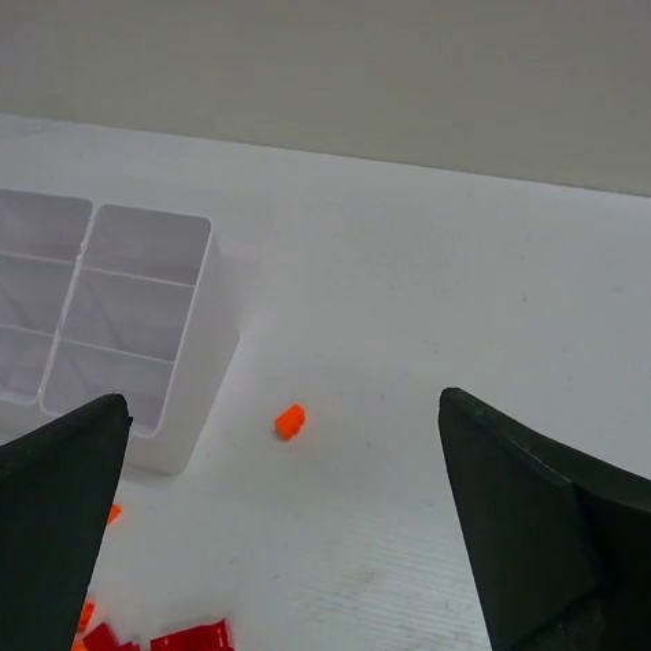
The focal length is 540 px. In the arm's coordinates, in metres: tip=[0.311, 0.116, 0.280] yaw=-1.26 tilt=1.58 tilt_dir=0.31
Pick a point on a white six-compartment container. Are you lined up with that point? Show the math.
White six-compartment container: pixel (81, 307)
Going straight down, the gripper lands at: (325, 625)
Gap right in the image: about -0.170 m
Gap up in the image: about 0.195 m
Image right, in the arm's axes = (cos(yaw), sin(yaw)) = (cos(-1.26), sin(-1.26)) = (0.306, -0.952)
Image up, in the arm's axes = (-sin(yaw), cos(yaw)) = (0.952, 0.306)
Move = gap right * image right + gap up * image up = -0.170 * (0.306, -0.952) + 0.195 * (0.952, 0.306) = (0.134, 0.222) m
Target = tip + move = (0.311, 0.116) + (0.134, 0.222) = (0.445, 0.338) m
Distance to move = sqrt(0.134^2 + 0.222^2) = 0.259 m
Lined up (within 0.02 m)? 0.259 >= 0.02, so no
